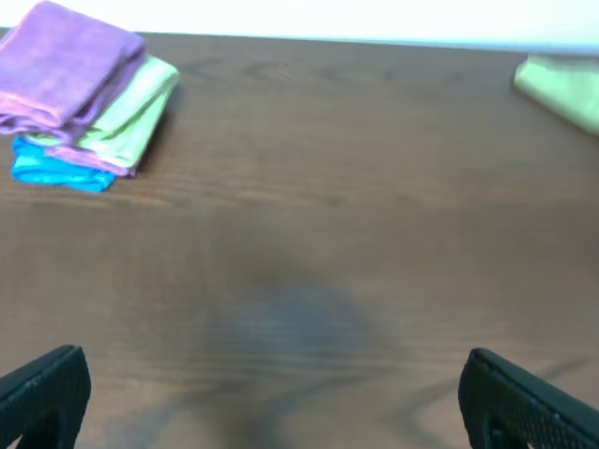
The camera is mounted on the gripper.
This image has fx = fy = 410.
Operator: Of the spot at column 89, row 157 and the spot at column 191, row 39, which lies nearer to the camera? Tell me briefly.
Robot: Closer: the spot at column 89, row 157
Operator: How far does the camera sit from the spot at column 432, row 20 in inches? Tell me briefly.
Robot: Estimated at 26.2 in.
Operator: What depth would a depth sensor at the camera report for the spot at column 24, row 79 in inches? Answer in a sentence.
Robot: I'd say 13.0 in.
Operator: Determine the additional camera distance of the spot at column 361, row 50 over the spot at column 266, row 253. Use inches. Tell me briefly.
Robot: Looks like 9.9 in.
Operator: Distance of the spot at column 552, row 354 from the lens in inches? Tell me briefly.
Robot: Roughly 14.4 in from the viewpoint.
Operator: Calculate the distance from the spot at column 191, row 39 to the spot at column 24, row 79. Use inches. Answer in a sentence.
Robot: It comes to 12.5 in.
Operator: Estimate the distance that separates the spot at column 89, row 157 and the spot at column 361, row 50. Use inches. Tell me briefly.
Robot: About 17.6 in, straight-line.
